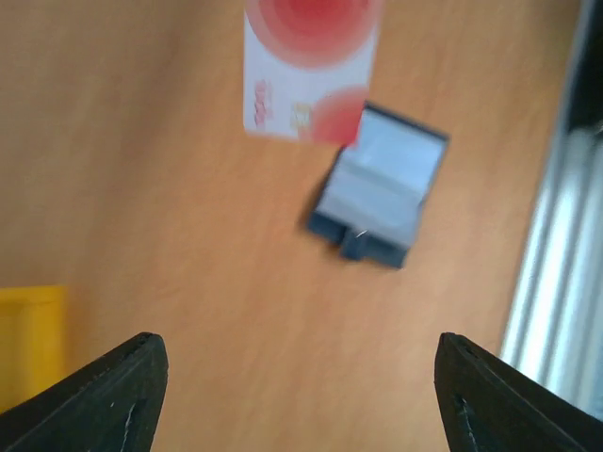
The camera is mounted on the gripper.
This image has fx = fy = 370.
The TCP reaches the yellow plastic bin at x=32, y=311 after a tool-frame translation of 24.0 centimetres to the left, 14.0 centimetres down and 18.3 centimetres forward.
